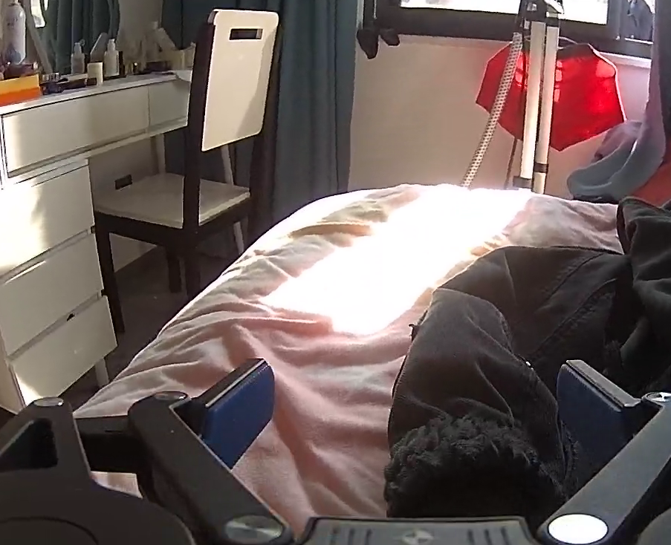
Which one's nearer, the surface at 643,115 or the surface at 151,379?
the surface at 151,379
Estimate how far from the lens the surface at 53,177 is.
approximately 114 centimetres
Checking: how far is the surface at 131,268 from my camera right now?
approximately 212 centimetres
